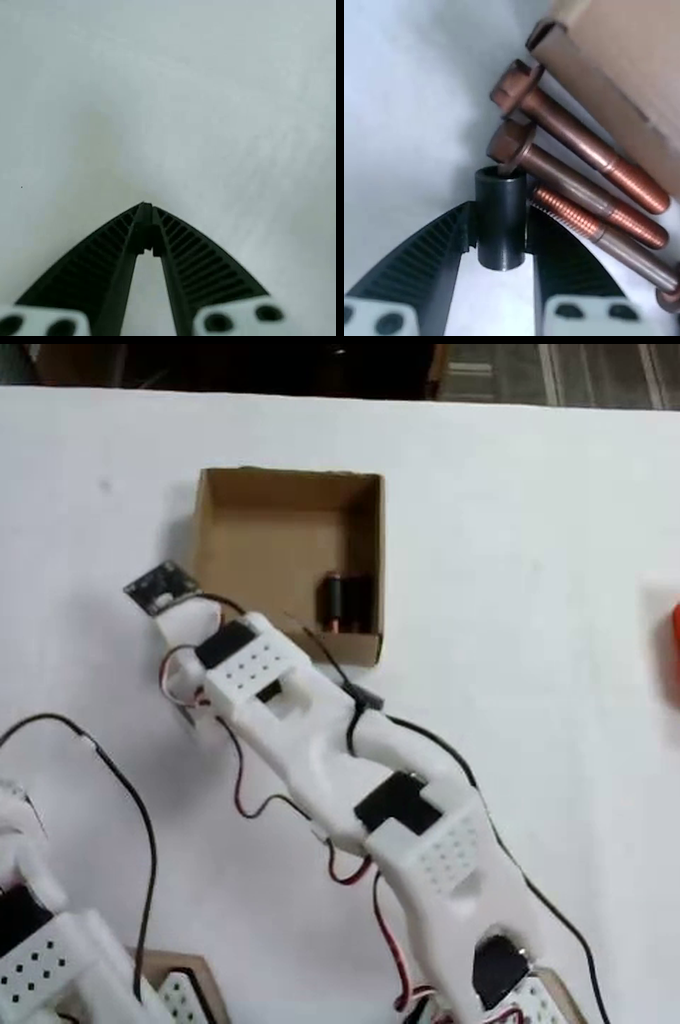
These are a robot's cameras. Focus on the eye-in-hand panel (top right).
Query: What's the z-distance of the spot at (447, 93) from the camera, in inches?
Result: 4.0 inches
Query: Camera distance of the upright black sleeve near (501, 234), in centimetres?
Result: 10.0 centimetres
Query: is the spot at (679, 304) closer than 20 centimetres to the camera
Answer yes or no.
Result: yes
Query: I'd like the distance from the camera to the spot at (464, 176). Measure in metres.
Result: 0.110 metres
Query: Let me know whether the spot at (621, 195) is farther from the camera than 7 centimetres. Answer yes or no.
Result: yes
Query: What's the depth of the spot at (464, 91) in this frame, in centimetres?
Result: 10.3 centimetres
